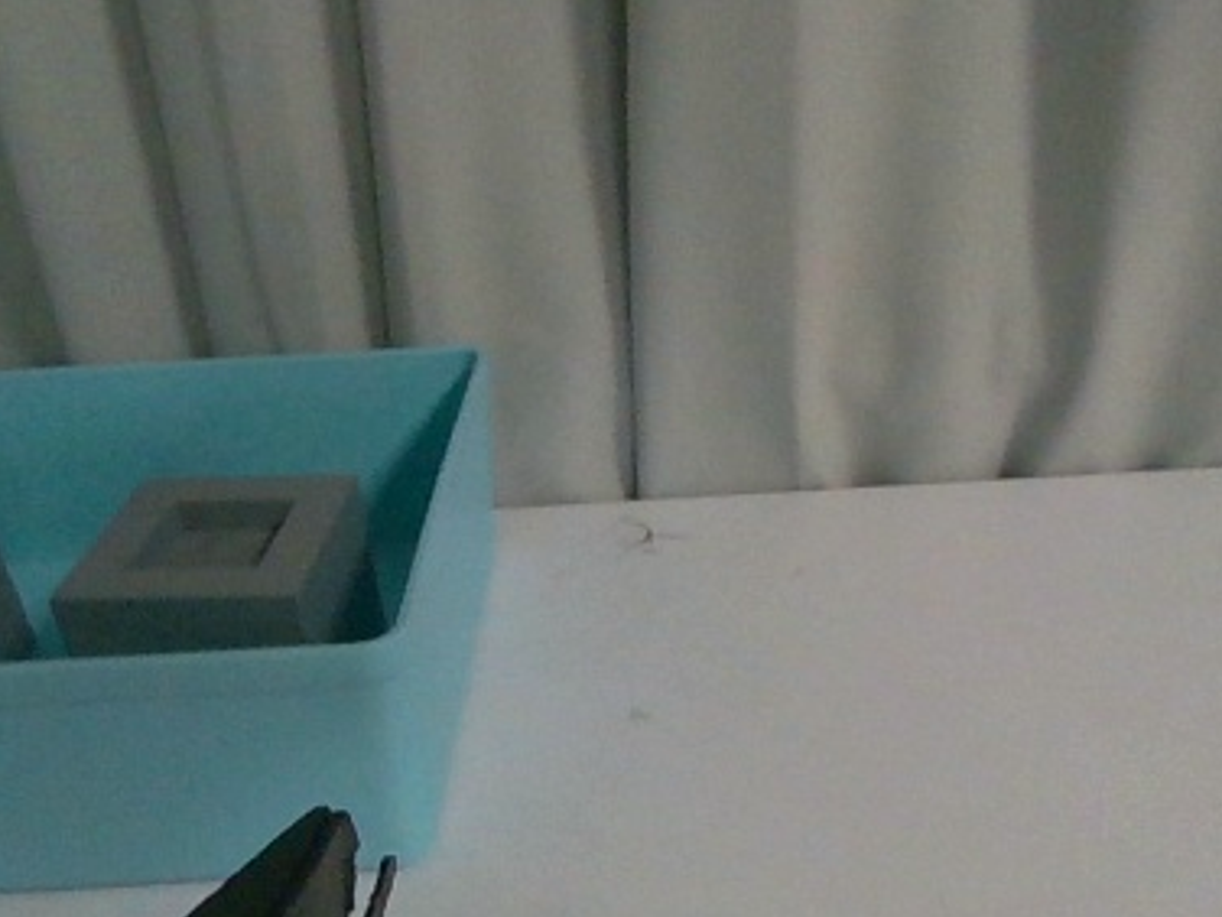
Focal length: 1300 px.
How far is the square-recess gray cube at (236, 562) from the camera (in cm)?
48.5
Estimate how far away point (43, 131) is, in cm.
55.0
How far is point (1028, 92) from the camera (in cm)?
59.2
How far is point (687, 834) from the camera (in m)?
0.47
